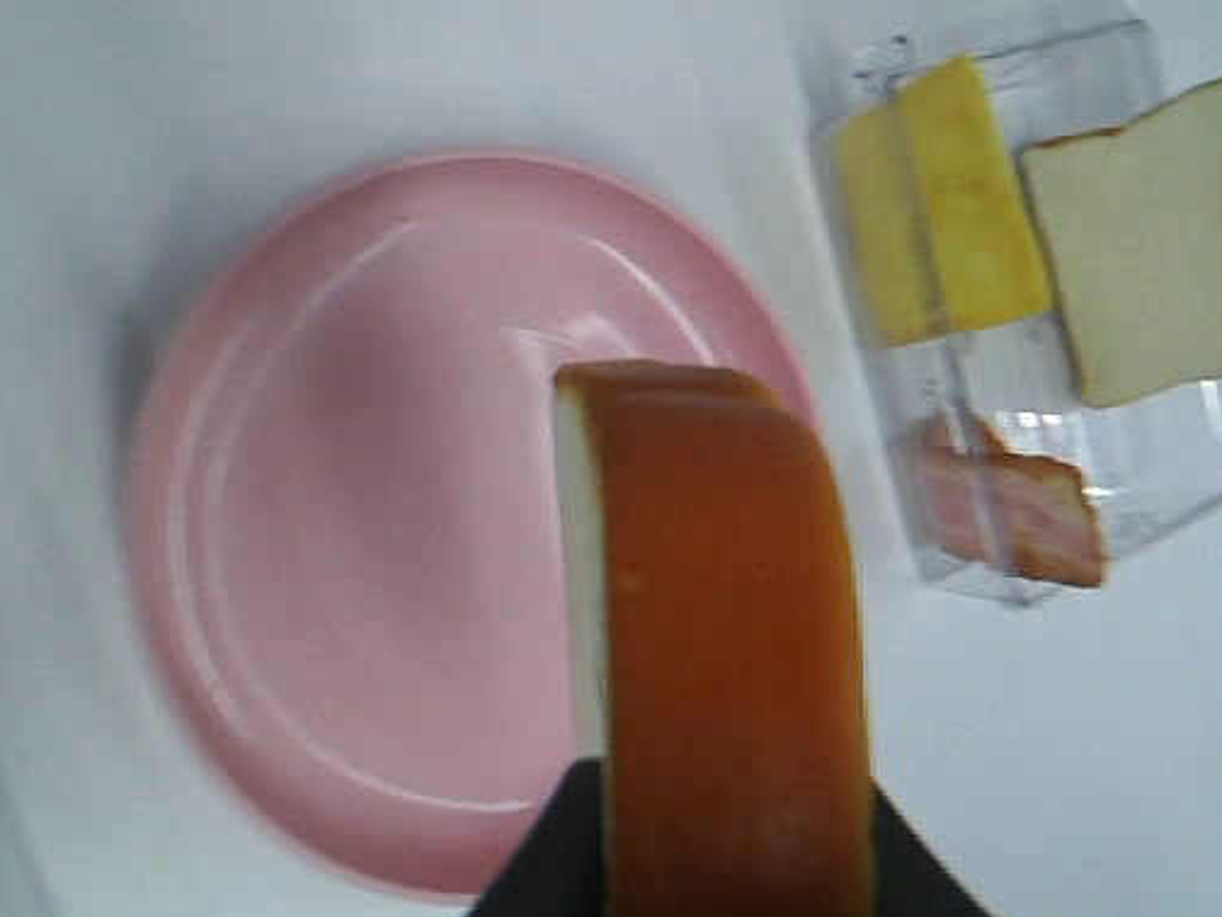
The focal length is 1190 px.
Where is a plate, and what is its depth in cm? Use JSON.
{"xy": [352, 559], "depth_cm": 33.6}
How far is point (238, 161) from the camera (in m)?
0.328
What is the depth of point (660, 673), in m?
0.084
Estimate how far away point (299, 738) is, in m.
0.327
